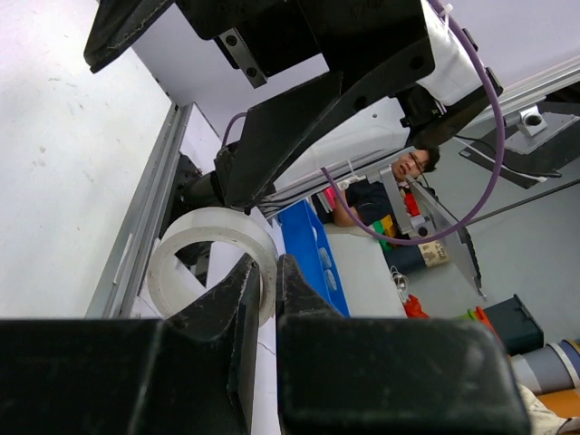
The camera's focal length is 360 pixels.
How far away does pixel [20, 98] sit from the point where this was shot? Its depth is about 13.1 inches.
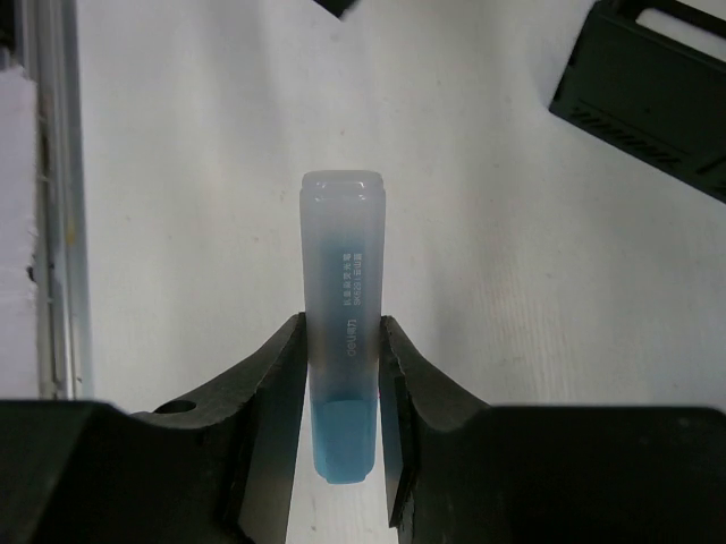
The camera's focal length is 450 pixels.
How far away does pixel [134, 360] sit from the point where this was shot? Its depth is about 12.1 inches.
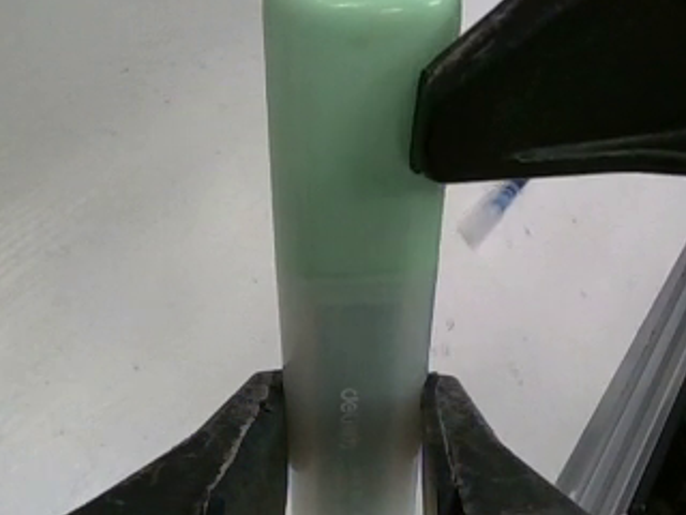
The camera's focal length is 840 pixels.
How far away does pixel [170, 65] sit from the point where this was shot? Its depth is about 15.4 inches.
